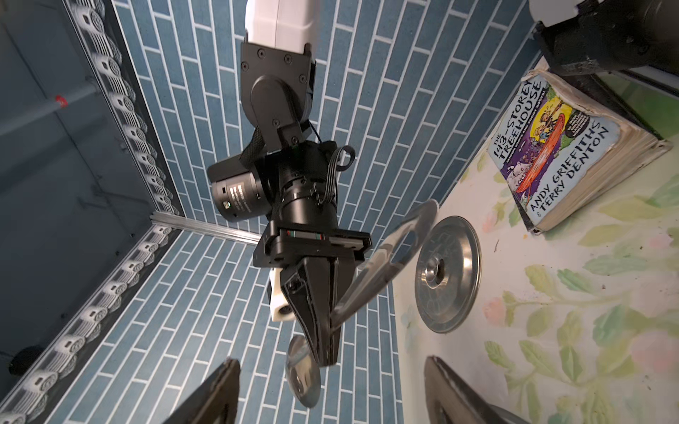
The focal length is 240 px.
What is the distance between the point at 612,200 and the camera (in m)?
0.28

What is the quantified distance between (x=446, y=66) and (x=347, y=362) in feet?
2.44

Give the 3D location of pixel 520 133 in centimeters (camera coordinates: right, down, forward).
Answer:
(29.6, -13.7, 37.3)

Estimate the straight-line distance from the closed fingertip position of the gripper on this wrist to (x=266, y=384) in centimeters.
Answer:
65.3

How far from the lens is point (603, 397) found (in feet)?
0.81

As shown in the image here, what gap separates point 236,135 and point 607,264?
72.6 cm

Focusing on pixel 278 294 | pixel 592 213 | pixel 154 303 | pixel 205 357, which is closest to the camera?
pixel 278 294

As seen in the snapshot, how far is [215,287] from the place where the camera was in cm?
76.0

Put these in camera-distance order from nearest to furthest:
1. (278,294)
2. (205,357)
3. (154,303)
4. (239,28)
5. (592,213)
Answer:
1. (278,294)
2. (592,213)
3. (239,28)
4. (205,357)
5. (154,303)

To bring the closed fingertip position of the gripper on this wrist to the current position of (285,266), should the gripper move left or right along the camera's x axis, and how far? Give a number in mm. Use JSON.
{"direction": "left", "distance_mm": 40}

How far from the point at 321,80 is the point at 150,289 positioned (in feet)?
2.42

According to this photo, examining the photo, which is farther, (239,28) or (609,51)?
(239,28)

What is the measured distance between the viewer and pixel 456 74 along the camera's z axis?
503mm

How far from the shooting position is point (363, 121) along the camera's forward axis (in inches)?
22.88

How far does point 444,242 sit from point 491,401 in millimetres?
297

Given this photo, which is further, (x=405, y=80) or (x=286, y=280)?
(x=405, y=80)

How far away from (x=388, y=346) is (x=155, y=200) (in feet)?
2.94

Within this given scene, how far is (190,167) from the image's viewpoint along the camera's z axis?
715 millimetres

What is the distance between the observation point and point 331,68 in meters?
0.51

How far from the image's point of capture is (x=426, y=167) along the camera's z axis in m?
0.65

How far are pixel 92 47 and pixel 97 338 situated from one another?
0.66 m

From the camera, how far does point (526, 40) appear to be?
0.46 metres

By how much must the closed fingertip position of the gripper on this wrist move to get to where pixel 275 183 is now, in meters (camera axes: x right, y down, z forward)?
(-0.060, -0.093, 0.155)

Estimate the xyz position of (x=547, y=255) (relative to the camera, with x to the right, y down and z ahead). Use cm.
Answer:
(30.6, 3.7, 33.6)

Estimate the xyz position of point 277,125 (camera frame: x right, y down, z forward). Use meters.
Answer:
(-0.050, -0.086, 0.216)

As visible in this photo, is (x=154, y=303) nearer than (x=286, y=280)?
No

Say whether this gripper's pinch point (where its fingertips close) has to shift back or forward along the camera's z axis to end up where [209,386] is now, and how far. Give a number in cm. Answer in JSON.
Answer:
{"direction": "back", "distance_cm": 1.7}
